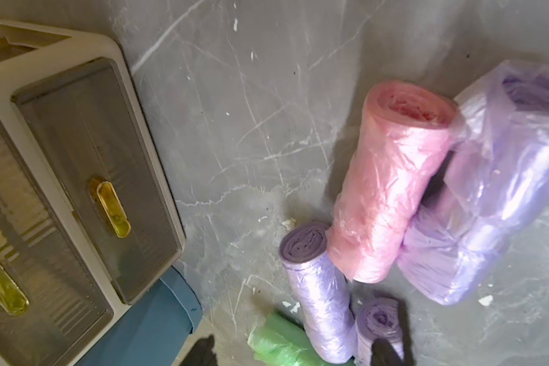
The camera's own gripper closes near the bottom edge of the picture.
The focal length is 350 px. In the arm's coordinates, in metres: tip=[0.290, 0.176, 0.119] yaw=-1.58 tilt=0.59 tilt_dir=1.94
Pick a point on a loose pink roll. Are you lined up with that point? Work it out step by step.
Loose pink roll: at (389, 181)
Going straight down, the gripper lands at: (385, 182)
Gap right in the picture ≈ 0.001 m
Gap up in the picture ≈ 0.001 m
Picture right, in the arm's axes = (cos(yaw), sin(yaw)) = (cos(-1.58), sin(-1.58)) = (-0.009, -1.000)
Picture up, in the arm's axes = (-sin(yaw), cos(yaw)) = (1.000, -0.009)
Move = gap right · picture right + gap up · picture up = 0.001 · (-0.009, -1.000) + 0.001 · (1.000, -0.009) = (0.001, -0.001) m
New position = tip + move = (0.290, 0.176) + (0.001, -0.001) = (0.291, 0.175) m
Distance to move = √(0.001² + (-0.001)²) = 0.001 m
Lined up (within 0.02 m)? 0.001 < 0.02, so yes
